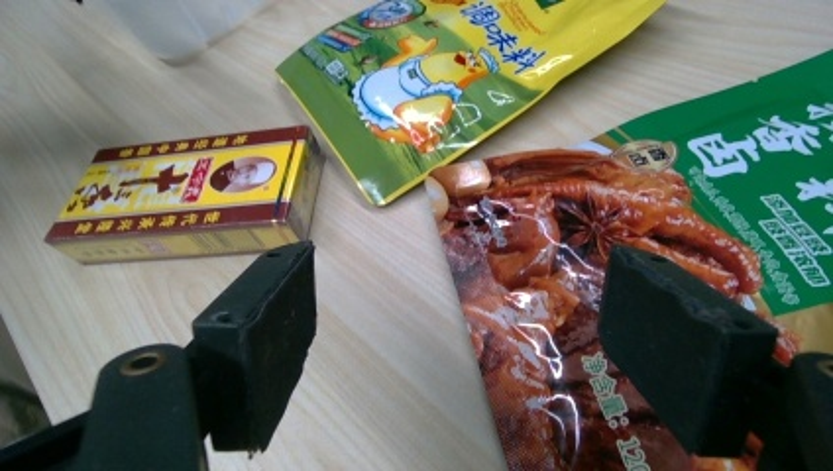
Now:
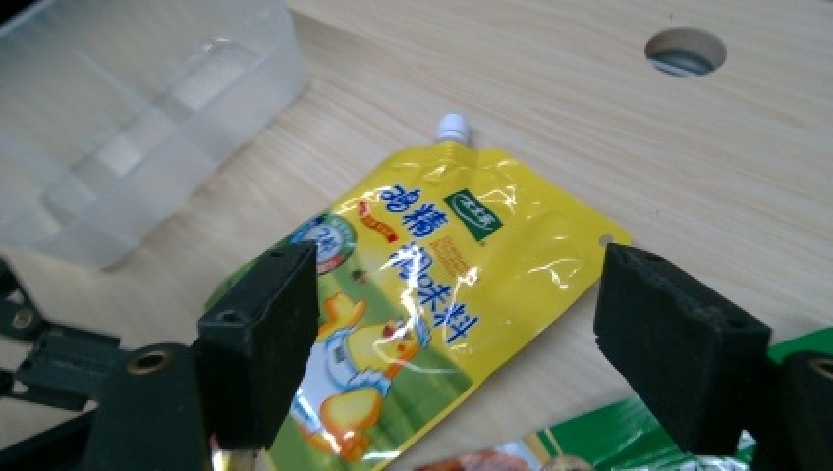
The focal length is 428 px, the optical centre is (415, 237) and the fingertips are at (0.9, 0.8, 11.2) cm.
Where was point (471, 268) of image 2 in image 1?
[536, 27]
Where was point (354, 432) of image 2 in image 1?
[427, 128]
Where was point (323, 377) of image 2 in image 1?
[397, 90]
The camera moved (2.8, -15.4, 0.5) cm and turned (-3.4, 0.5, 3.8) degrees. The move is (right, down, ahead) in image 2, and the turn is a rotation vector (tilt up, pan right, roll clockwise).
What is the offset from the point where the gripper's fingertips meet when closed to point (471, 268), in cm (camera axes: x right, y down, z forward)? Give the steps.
Same point in image 1: (536, 27)
Lens distortion: small
Corrected for the turn = (536, 27) rotated by (3.4, -0.5, -3.8) degrees = (520, -13)
Shift in y = -13 − 268 = -281 px
Pixels from centre = -13 − 237 = -250 px
Depth = (focal length × move down − pixels from centre × move ahead) ÷ shift = (428 × (-15.4) − (-250) × 0.5) ÷ (-281) = (-6591.2 − (-125)) ÷ (-281) = -6466.2 ÷ (-281) = 23.0 cm
Right of the camera = (x − centre x) × depth ÷ focal length = (471 − 415) × 23.0 ÷ 428 = 3.0 cm
Down from the camera = (y − centre y) × depth ÷ focal length = (268 − 237) × 23.0 ÷ 428 = 1.7 cm
Offset = (right, down, depth) − fingertips = (3.0, 1.7, 23.0) − (0.9, 0.8, 11.2) = (2.1, 0.9, 11.8) cm
Between the fingers? no
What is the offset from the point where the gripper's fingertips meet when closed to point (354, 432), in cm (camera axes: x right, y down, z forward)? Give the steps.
Same point in image 1: (427, 128)
Lens distortion: small
Corrected for the turn = (427, 128) rotated by (3.4, -0.5, -3.8) degrees = (415, 100)
Shift in y = 100 − 432 = -332 px
Pixels from centre = 100 − 237 = -137 px
Depth = (focal length × move down − pixels from centre × move ahead) ÷ shift = (428 × (-15.4) − (-137) × 0.5) ÷ (-332) = (-6591.2 − (-68.5)) ÷ (-332) = -6522.7 ÷ (-332) = 19.6 cm
Right of the camera = (x − centre x) × depth ÷ focal length = (354 − 415) × 19.6 ÷ 428 = -2.8 cm
Down from the camera = (y − centre y) × depth ÷ focal length = (432 − 237) × 19.6 ÷ 428 = 8.9 cm
Offset = (right, down, depth) − fingertips = (-2.8, 8.9, 19.6) − (0.9, 0.8, 11.2) = (-3.7, 8.1, 8.4) cm
Between the fingers? no
